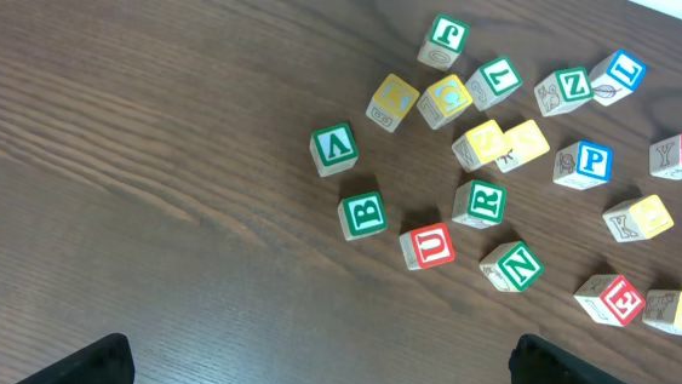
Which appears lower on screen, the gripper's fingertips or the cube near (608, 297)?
The gripper's fingertips

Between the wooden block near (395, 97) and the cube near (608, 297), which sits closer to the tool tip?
The wooden block

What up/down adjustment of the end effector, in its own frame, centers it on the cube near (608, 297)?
4.7 inches down

